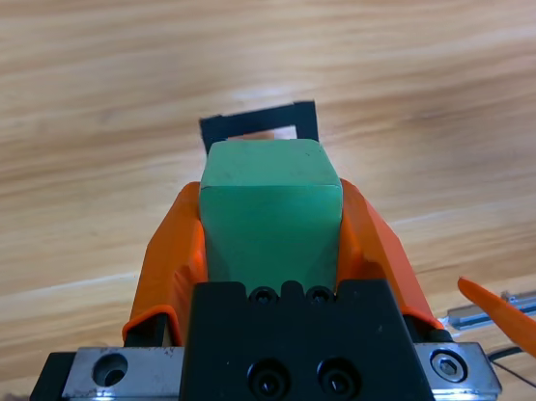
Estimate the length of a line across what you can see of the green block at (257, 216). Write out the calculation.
Real span ~ 4.3 cm
Opposite edges: (201, 216), (341, 216)
Apparent span = 341 - 201 = 140 px
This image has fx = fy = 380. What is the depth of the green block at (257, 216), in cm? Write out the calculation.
Distance = focal length * real span / apparent span = 380 * 4.3 / 140 = 11.7 cm
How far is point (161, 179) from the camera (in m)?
0.341
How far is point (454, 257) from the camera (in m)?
0.391
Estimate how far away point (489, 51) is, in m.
0.342
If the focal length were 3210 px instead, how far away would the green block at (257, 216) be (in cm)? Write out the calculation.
Distance = focal length * real span / apparent span = 3210 * 4.3 / 140 = 98.6 cm
